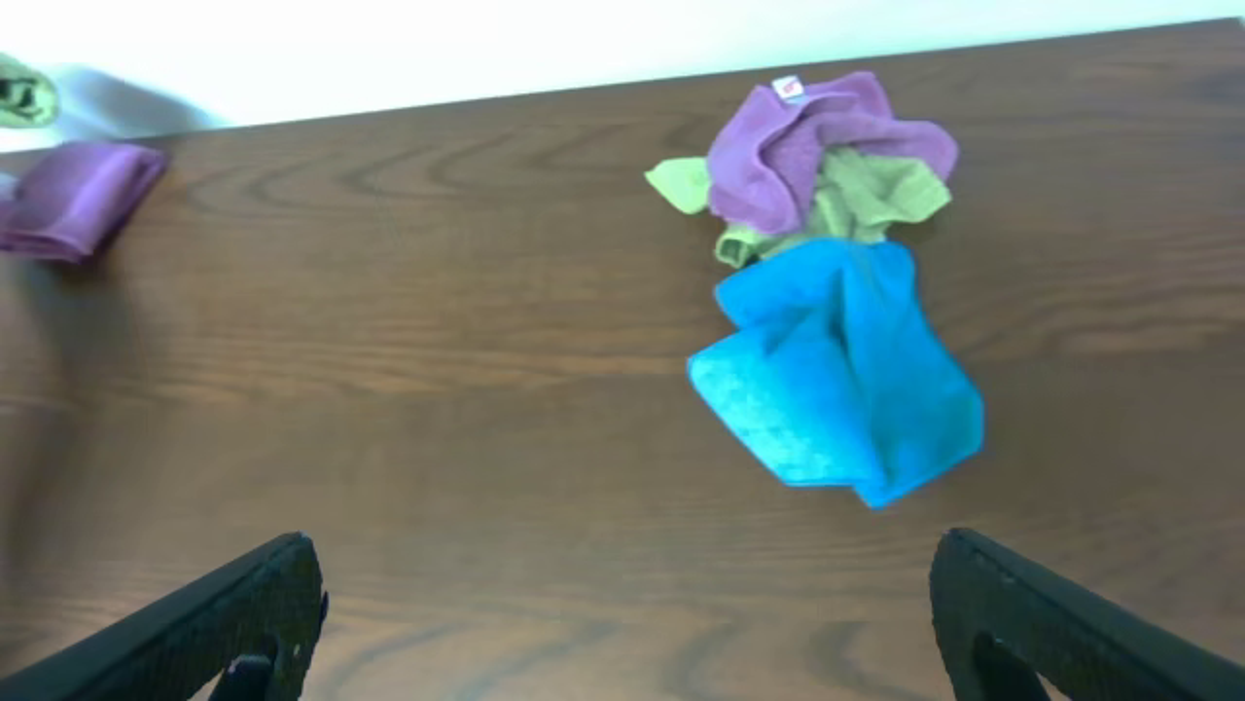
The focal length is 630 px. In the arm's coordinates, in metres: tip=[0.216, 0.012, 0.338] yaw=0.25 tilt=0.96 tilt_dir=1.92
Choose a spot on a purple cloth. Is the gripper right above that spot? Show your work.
Purple cloth: at (775, 137)
Spot straight below the gripper: (699, 680)
Offset right in the picture ≈ 0.081 m
Offset up in the picture ≈ 0.358 m
Picture right, in the arm's axes = (cos(yaw), sin(yaw)) = (cos(0.25), sin(0.25)) = (0.969, 0.247)
Picture up, in the arm's axes = (-sin(yaw), cos(yaw)) = (-0.247, 0.969)
Move = offset right * picture right + offset up * picture up = 0.081 * (0.969, 0.247) + 0.358 * (-0.247, 0.969) = (-0.010, 0.367) m
Goal = tip + move = (0.216, 0.012) + (-0.010, 0.367) = (0.206, 0.379) m
Length of the move = sqrt((-0.010)^2 + 0.367^2) = 0.367 m
Lined up (within 0.02 m)? 0.367 >= 0.02, so no
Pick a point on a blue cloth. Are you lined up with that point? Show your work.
Blue cloth: at (837, 386)
Spot straight below the gripper: (699, 680)
Offset right in the picture ≈ 0.102 m
Offset up in the picture ≈ 0.170 m
Picture right, in the arm's axes = (cos(yaw), sin(yaw)) = (cos(0.25), sin(0.25)) = (0.969, 0.247)
Picture up, in the arm's axes = (-sin(yaw), cos(yaw)) = (-0.247, 0.969)
Move = offset right * picture right + offset up * picture up = 0.102 * (0.969, 0.247) + 0.170 * (-0.247, 0.969) = (0.057, 0.190) m
Goal = tip + move = (0.216, 0.012) + (0.057, 0.190) = (0.273, 0.202) m
Length of the move = sqrt(0.057^2 + 0.190^2) = 0.198 m
Lined up (within 0.02 m)? 0.198 >= 0.02, so no
